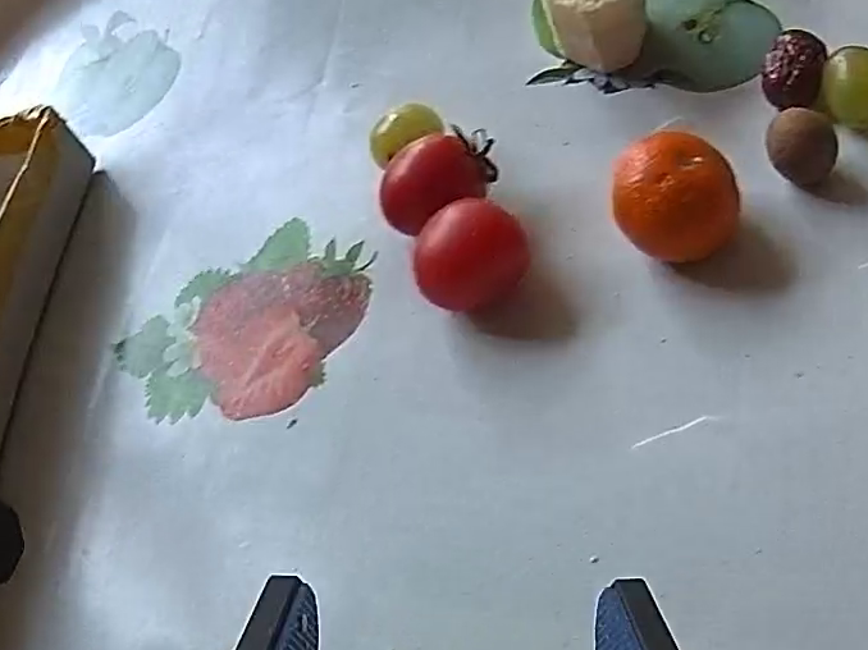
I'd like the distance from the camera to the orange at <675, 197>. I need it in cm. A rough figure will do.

19 cm

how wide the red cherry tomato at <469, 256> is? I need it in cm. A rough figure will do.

3 cm

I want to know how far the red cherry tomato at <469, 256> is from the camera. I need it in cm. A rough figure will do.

20 cm

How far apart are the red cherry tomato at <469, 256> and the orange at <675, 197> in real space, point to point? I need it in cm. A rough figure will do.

6 cm

